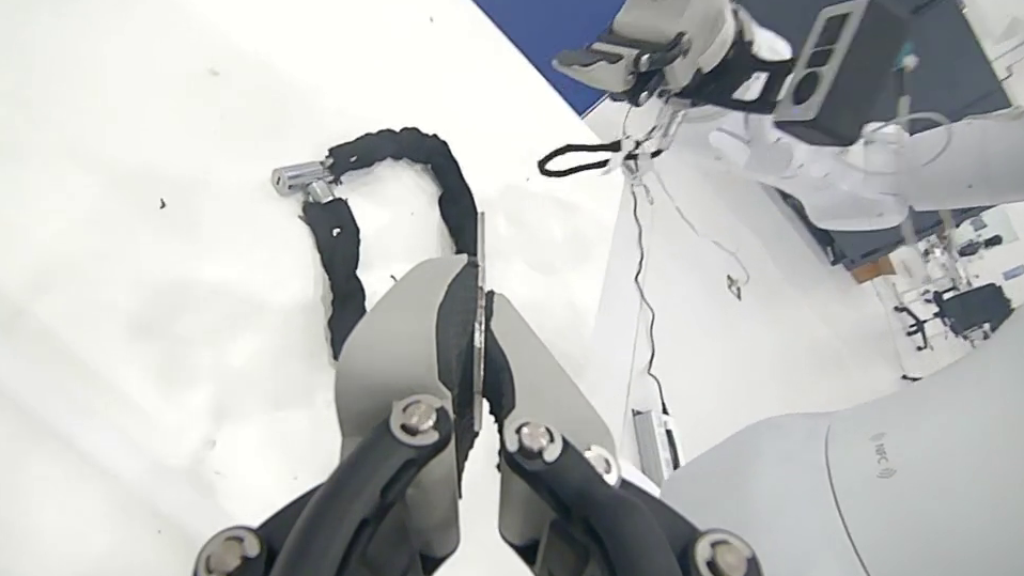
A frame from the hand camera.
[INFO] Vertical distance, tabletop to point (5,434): 4 cm
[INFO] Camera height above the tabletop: 30 cm
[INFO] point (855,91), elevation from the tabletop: 30 cm
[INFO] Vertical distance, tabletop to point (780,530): 11 cm
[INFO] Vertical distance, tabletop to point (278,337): 0 cm
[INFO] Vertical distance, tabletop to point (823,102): 29 cm
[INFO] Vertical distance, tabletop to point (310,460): 0 cm
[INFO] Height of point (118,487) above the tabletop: 4 cm
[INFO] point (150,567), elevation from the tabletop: 4 cm
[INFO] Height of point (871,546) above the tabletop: 17 cm
